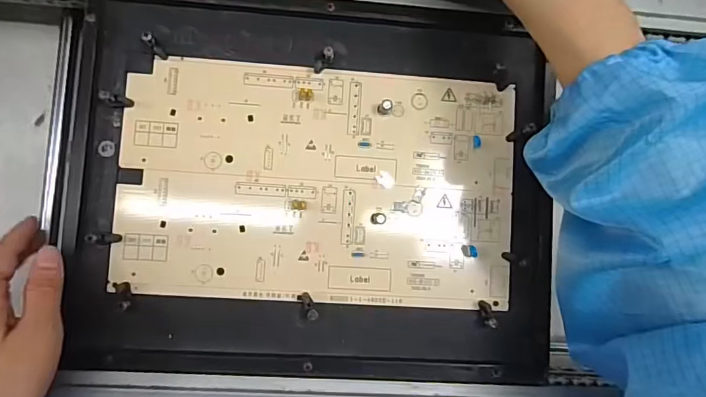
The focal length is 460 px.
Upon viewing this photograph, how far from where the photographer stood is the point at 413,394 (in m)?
0.334

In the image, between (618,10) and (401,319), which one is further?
(401,319)

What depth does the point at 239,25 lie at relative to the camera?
1.123 feet

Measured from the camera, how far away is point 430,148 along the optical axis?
0.353 metres

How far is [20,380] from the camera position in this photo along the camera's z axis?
258 mm

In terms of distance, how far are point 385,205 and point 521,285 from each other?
0.391ft

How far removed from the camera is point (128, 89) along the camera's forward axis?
336 mm

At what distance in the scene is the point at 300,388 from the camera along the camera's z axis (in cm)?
33.0

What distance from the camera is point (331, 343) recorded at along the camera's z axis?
1.101 ft

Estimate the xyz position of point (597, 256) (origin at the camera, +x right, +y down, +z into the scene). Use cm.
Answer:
(13.5, 3.2, 25.7)

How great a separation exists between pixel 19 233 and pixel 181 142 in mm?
125

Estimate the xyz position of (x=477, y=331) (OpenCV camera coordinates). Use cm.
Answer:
(9.3, 9.9, 34.5)

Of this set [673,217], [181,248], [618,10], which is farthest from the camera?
[181,248]

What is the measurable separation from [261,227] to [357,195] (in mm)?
76

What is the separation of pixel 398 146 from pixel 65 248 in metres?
0.248

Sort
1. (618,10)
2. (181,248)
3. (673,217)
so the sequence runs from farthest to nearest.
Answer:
(181,248) → (618,10) → (673,217)

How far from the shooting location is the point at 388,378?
337 millimetres

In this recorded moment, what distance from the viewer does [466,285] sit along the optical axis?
34.9 cm

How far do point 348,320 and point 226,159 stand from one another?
14.9cm

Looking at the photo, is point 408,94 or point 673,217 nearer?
point 673,217

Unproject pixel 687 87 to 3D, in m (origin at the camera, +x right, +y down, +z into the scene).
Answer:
(0.153, -0.051, 0.212)

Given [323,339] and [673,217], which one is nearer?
[673,217]

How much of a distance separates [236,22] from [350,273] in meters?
0.206
